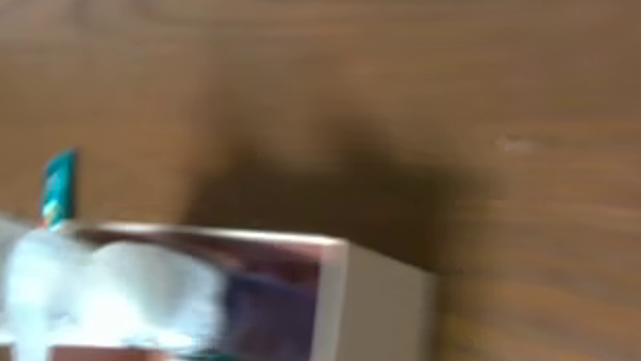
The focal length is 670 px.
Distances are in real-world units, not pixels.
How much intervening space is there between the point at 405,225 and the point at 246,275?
90 mm

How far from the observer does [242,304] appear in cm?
30.0

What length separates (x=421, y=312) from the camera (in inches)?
12.91

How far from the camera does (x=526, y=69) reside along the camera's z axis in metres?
0.34

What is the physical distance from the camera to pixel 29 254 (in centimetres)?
24.8

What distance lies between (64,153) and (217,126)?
156 mm

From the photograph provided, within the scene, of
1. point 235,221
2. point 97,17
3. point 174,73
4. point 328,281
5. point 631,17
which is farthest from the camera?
point 97,17

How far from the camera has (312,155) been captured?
0.40m

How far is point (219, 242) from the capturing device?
30.9cm

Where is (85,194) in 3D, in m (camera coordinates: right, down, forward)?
(-0.184, 0.011, 0.507)

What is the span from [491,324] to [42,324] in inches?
7.77

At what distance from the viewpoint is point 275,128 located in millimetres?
420

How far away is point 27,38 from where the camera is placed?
0.62 meters

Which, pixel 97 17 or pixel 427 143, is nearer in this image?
pixel 427 143

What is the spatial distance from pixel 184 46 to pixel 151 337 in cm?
27.0

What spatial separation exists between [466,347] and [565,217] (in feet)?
0.24

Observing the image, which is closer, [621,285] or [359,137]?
[621,285]

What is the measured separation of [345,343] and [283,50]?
0.23 meters

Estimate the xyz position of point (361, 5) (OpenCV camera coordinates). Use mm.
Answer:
(24, -106, 408)

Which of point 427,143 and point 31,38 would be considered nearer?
point 427,143

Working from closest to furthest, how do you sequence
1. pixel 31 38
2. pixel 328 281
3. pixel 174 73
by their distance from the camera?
pixel 328 281
pixel 174 73
pixel 31 38

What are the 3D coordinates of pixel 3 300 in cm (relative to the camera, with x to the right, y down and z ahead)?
(-14.7, 5.5, 29.6)

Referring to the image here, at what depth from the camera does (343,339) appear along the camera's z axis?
0.26 m
